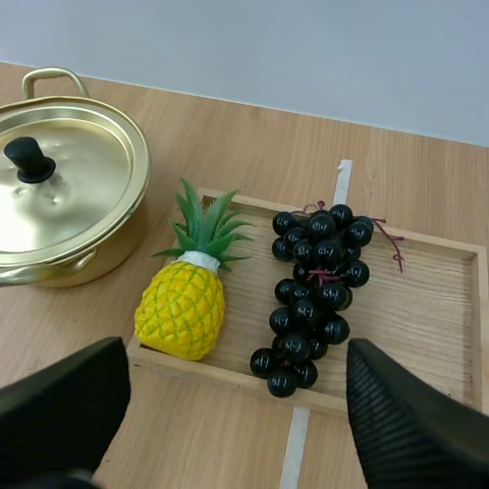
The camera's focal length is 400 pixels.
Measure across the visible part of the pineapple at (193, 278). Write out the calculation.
Actual size ≈ 12.6 cm
Edge pixels: (167, 353), (222, 196)
Size in pixels = √((222 - 167)² + (353 - 196)²) = 166 px
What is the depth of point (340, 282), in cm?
28.8
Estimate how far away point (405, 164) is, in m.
0.416
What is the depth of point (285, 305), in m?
0.312
